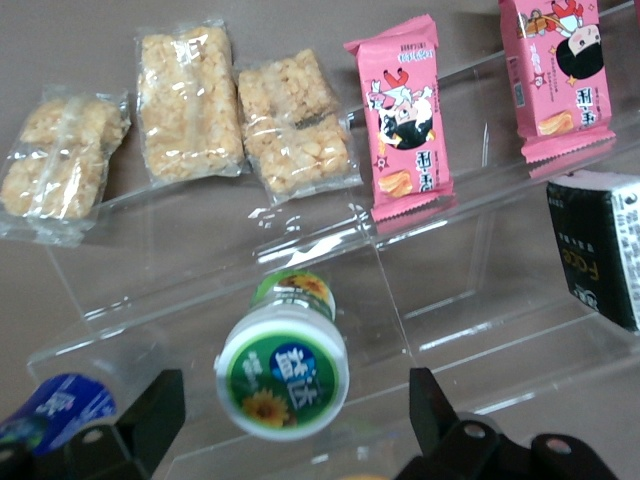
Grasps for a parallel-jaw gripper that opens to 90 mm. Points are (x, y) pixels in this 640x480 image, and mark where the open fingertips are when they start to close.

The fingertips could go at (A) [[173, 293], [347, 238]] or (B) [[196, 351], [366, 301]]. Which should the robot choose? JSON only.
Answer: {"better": "B", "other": "slips"}

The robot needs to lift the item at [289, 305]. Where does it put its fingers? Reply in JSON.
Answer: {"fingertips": [[203, 337], [366, 361]]}

